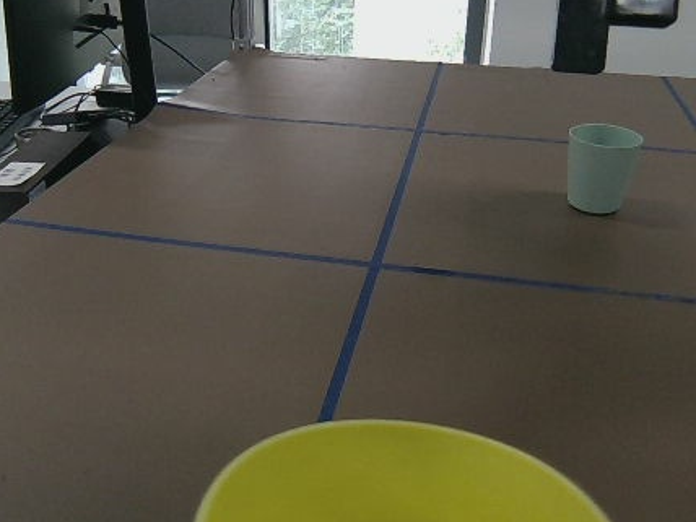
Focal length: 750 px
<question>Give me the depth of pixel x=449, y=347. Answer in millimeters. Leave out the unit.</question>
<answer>614</answer>
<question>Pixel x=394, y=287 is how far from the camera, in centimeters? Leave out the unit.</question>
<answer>69.4</answer>
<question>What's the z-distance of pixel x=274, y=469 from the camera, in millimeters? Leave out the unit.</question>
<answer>157</answer>
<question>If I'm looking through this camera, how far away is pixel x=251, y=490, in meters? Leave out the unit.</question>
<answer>0.152</answer>
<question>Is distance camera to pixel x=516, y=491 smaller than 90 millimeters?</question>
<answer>No.</answer>
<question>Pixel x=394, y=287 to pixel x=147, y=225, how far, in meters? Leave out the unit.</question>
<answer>0.277</answer>
